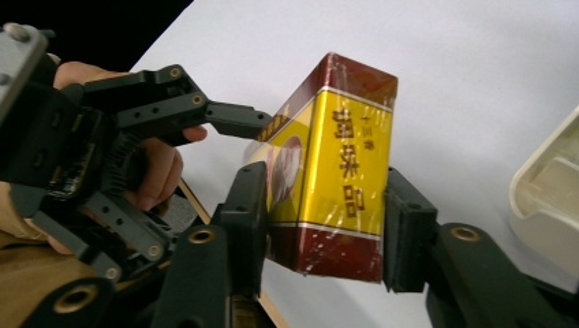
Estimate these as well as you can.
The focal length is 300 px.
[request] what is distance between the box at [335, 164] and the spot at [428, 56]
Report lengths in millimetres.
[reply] 252 mm.
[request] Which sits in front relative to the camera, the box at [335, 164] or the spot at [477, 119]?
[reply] The box at [335, 164].
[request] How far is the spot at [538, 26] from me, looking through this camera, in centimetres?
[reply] 24 cm.
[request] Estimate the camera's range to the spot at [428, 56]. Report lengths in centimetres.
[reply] 28 cm.
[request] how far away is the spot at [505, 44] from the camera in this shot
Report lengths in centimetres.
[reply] 25 cm.
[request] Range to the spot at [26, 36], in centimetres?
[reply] 10 cm.
